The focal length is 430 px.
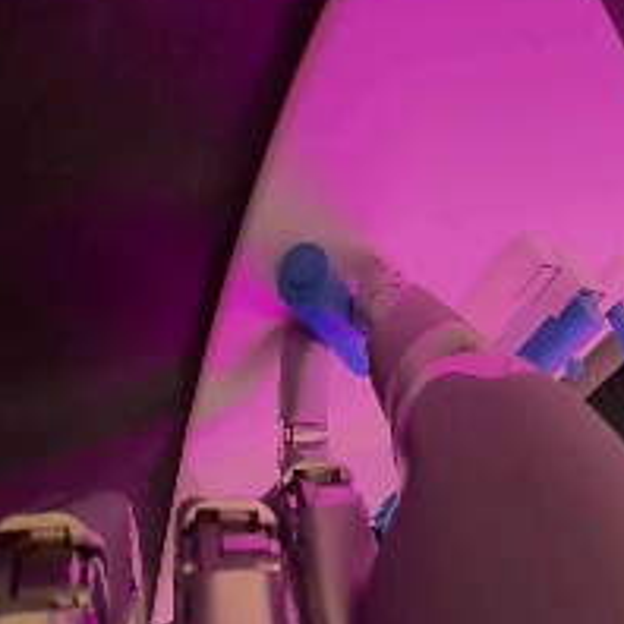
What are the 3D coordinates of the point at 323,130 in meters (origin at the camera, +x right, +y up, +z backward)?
(0.002, 0.031, -0.090)

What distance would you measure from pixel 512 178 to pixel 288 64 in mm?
82

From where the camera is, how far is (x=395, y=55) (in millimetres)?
84

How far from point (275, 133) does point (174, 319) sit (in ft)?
0.16

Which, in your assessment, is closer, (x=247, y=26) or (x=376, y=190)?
(x=247, y=26)

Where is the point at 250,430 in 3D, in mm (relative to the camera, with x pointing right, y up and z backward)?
(-24, -35, -158)

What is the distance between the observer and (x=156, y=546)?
0.20 metres

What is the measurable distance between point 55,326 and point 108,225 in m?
0.03

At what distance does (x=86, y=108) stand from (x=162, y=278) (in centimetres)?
4.0

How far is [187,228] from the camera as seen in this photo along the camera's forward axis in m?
0.10

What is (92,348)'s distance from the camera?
0.341 ft

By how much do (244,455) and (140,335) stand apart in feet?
0.24

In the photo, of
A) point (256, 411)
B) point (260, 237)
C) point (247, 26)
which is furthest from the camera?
point (256, 411)

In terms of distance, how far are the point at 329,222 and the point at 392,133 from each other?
2.3 centimetres

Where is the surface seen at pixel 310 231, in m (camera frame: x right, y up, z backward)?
(-0.001, 0.016, -0.108)

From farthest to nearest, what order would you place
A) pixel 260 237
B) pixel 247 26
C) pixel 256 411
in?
1. pixel 256 411
2. pixel 260 237
3. pixel 247 26

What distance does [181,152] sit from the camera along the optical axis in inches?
3.33

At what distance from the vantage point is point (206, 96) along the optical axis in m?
0.08

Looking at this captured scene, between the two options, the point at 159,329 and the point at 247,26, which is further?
the point at 159,329

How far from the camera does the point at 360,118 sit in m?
0.09

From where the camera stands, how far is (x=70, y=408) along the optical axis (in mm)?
112

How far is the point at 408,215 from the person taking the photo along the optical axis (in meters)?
0.12
